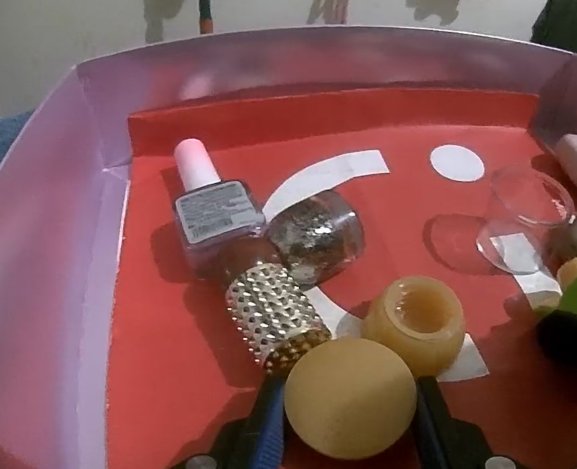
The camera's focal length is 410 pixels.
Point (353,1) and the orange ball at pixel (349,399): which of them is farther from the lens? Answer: Point (353,1).
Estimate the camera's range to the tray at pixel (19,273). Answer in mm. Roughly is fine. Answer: Approx. 111 mm.
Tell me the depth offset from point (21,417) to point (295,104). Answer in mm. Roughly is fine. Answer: Approx. 126 mm.
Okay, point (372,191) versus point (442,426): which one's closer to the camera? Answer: Point (442,426).
